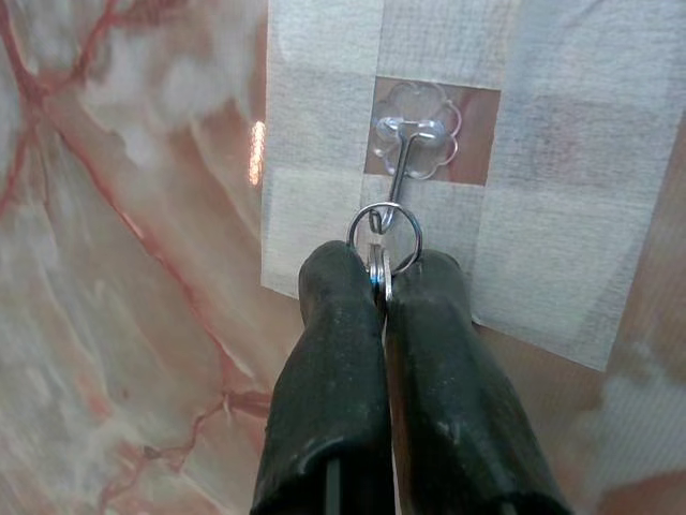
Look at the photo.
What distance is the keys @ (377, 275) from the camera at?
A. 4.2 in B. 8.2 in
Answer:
A. 4.2 in
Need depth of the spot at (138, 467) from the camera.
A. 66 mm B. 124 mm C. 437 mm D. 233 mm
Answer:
D. 233 mm
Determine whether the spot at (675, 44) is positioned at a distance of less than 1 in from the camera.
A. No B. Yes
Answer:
A. No
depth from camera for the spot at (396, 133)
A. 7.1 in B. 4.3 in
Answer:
B. 4.3 in
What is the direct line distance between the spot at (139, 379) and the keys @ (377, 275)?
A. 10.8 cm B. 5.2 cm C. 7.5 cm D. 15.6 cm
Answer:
D. 15.6 cm
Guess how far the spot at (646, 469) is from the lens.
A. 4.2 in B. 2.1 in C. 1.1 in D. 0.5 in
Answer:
A. 4.2 in
